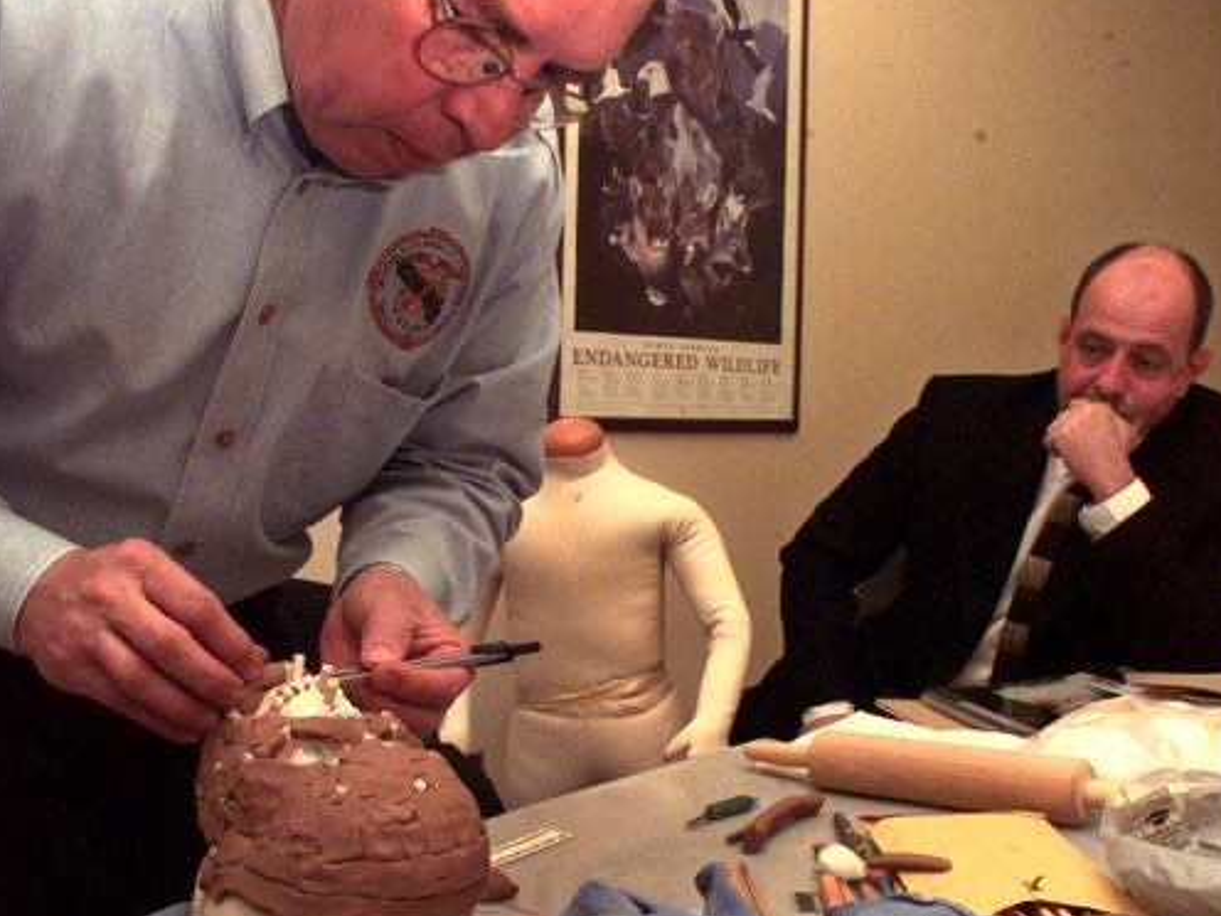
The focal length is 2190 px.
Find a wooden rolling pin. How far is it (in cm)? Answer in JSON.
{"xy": [941, 771], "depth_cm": 194.6}
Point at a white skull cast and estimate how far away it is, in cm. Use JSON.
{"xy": [331, 860], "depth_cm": 136.9}
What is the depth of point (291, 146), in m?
1.68
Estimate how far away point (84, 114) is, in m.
1.61
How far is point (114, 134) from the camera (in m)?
1.62
